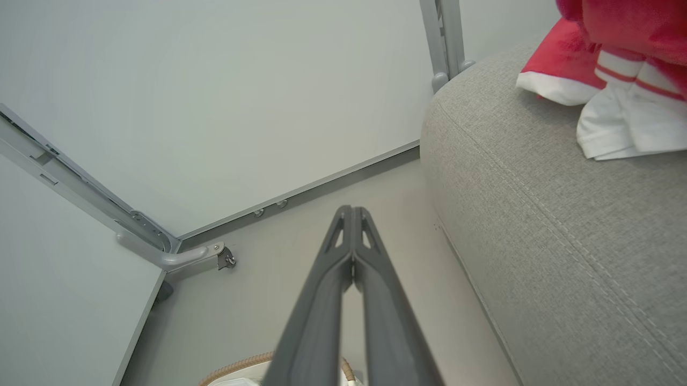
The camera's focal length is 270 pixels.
**Question:** What's the camera's distance to the spot at pixel (427, 36)? Measure in cm. A rough figure will do. Just the number.
**Answer:** 58

**Question:** camera distance: the spot at pixel (156, 298) less than the spot at pixel (590, 236)?
**Answer:** no

**Question:** How far back from the lens is the spot at pixel (125, 60)? Measure in cm. A rough figure will do. Just the number.
**Answer:** 54

**Question:** Which has the larger depth value, the spot at pixel (248, 153) or the spot at pixel (452, 344)?
**Answer:** spot at pixel (248, 153)

